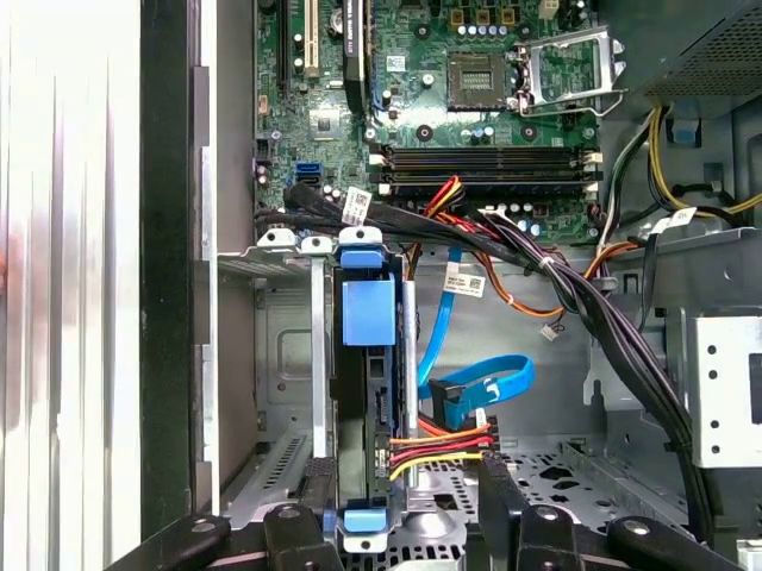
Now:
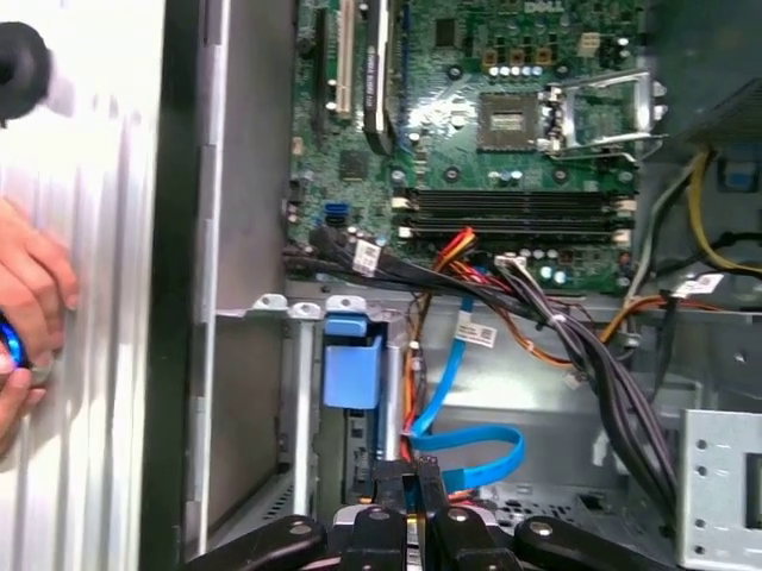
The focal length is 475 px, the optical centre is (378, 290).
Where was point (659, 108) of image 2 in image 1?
[618, 65]
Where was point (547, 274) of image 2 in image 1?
[523, 227]
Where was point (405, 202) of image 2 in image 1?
[382, 159]
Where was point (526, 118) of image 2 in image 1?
[495, 77]
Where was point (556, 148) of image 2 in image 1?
[524, 105]
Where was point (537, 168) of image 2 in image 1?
[507, 126]
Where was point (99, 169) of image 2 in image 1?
[28, 134]
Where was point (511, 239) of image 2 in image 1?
[487, 195]
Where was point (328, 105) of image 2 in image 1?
[294, 62]
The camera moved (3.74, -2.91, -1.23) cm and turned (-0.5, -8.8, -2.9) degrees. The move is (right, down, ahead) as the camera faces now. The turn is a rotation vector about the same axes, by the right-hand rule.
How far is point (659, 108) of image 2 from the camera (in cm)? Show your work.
Same point in image 1: (618, 65)
Lens distortion: small
Without the rotation = (618, 65) rotated by (0.5, 8.8, 2.9) degrees = (732, 53)
Disparity in x = 732 - 659 = 73 px
Pixels from centre = 732 - 378 = 354 px
Depth = (focal length * move right - pixels from centre * move ahead) / disparity = (475 * 3.74 - 354 * (-1.23)) / 73 = (1776.5 - (-435.42)) / 73 = 2211.92 / 73 = 30.3 cm
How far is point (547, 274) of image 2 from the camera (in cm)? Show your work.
Same point in image 1: (523, 227)
Lens distortion: small
Without the rotation = (523, 227) rotated by (0.5, 8.8, 2.9) degrees = (611, 229)
Disparity in x = 611 - 547 = 64 px
Pixels from centre = 611 - 378 = 233 px
Depth = (focal length * move right - pixels from centre * move ahead) / disparity = (475 * 3.74 - 233 * (-1.23)) / 64 = (1776.5 - (-286.59)) / 64 = 2063.09 / 64 = 32.2 cm
